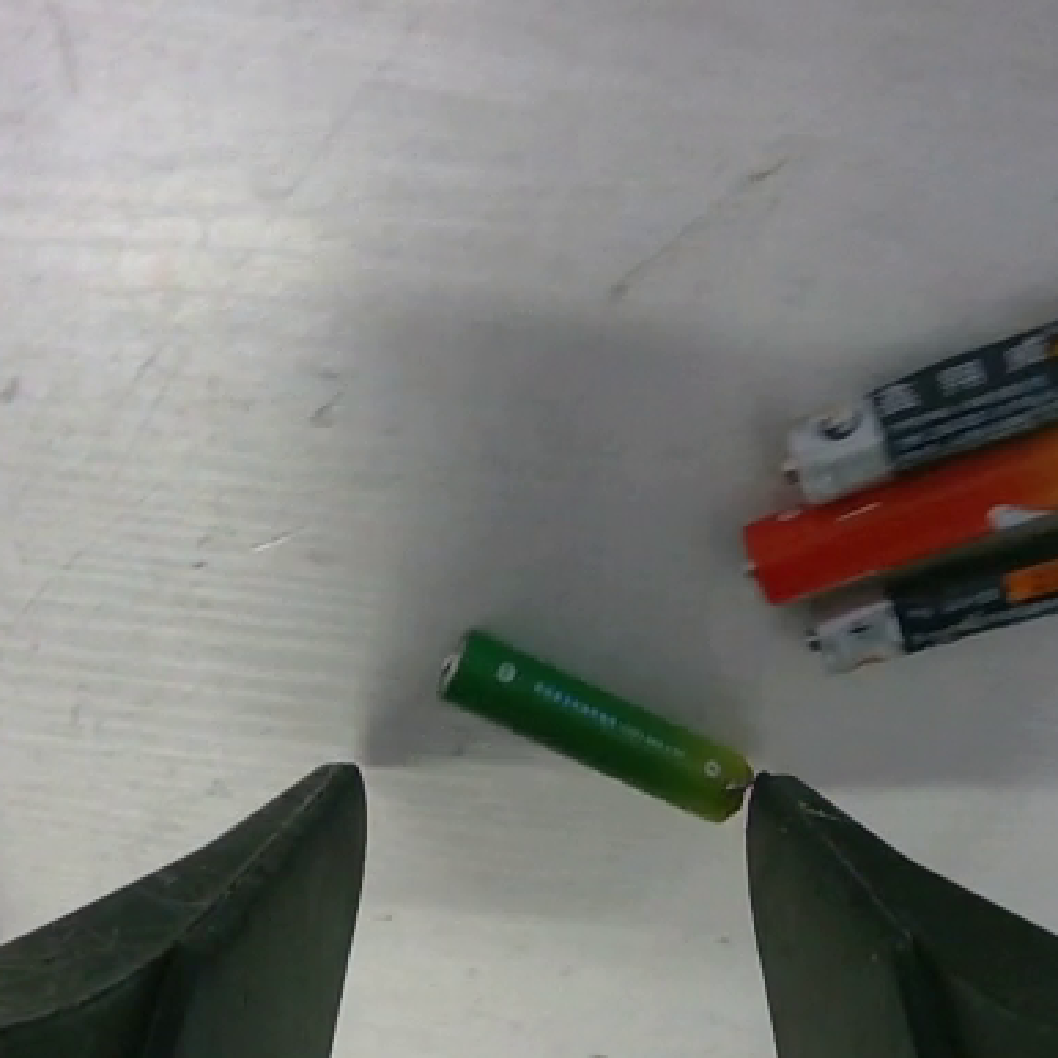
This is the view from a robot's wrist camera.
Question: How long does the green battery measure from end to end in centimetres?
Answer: Roughly 4 centimetres.

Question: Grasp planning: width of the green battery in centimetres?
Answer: Roughly 1 centimetre.

